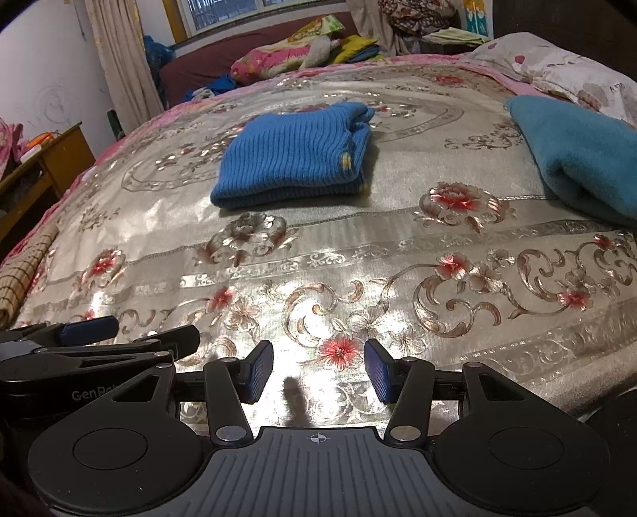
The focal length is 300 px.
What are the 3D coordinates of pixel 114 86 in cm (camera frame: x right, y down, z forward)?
(-164.9, -151.3, 157.3)

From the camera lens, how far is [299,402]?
0.162 metres

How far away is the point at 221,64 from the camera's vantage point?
1.728 m

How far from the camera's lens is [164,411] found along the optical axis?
0.060 m

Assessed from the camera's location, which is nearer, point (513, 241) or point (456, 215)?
point (513, 241)

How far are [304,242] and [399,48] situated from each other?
216.6 cm

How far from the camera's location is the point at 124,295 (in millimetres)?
264

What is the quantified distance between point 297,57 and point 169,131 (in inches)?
46.23

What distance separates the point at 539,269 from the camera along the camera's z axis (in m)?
0.190

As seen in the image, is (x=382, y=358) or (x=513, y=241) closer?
(x=382, y=358)

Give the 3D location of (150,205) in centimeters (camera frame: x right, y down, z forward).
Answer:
(-25.0, -10.2, 37.8)

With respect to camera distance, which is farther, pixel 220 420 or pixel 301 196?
pixel 301 196

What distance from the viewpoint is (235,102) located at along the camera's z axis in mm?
795

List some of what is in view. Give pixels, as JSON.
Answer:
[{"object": "teal folded blanket", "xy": [577, 155]}, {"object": "pillow", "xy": [557, 64]}, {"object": "wooden cabinet", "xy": [52, 159]}]

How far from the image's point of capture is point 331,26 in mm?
1419

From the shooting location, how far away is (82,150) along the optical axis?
1.142 meters

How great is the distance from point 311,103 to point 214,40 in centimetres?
200.9

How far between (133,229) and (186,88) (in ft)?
7.297
